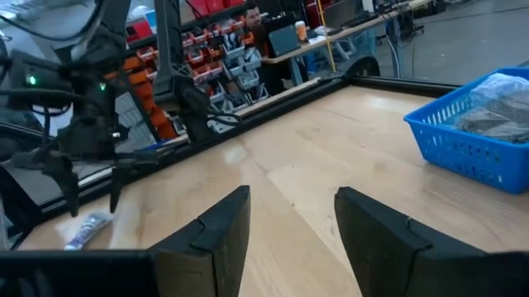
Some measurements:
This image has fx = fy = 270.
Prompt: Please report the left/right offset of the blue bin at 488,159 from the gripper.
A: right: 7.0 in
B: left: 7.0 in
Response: A: right: 7.0 in

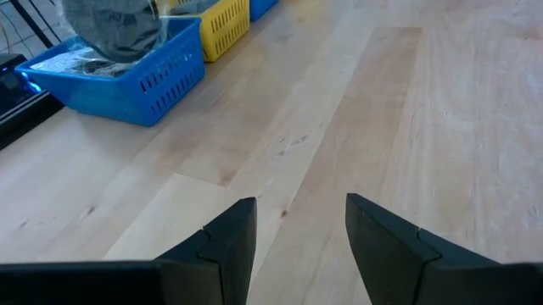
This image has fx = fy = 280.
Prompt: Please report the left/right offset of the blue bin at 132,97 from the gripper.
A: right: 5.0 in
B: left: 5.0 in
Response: B: left: 5.0 in

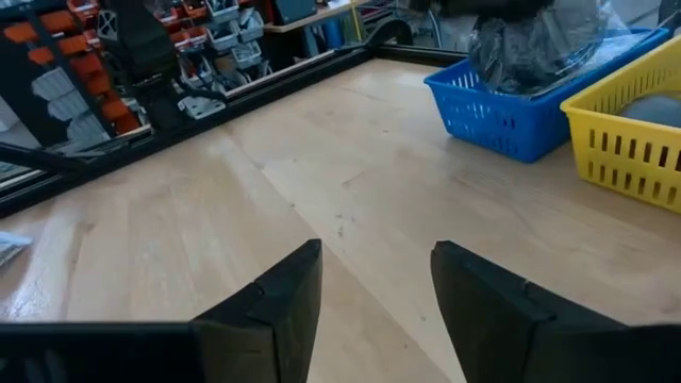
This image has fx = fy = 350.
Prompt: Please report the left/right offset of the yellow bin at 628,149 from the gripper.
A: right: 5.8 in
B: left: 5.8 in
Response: A: right: 5.8 in

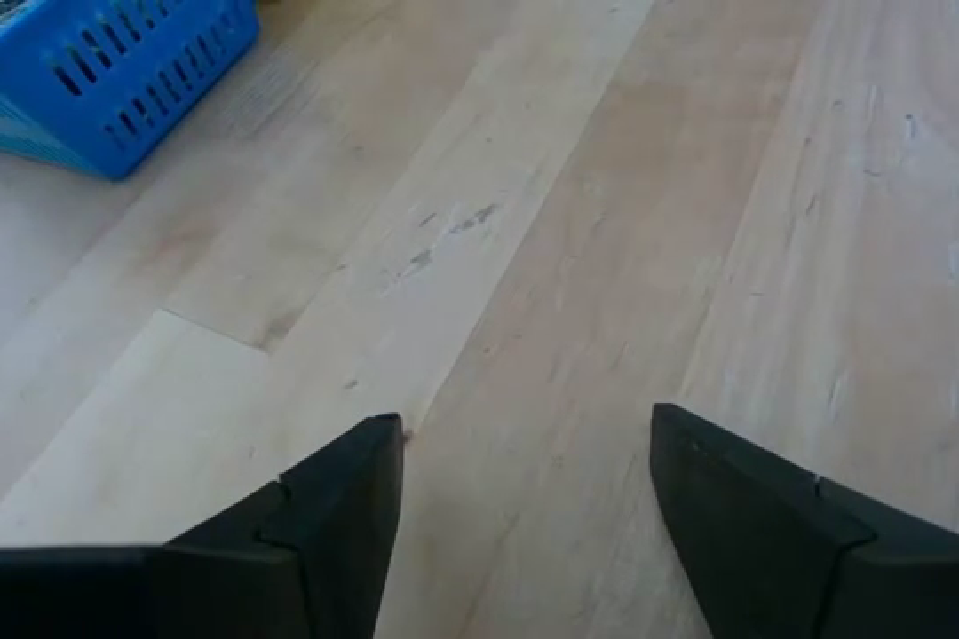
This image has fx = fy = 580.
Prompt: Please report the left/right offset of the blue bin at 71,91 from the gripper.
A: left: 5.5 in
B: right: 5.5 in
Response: A: left: 5.5 in

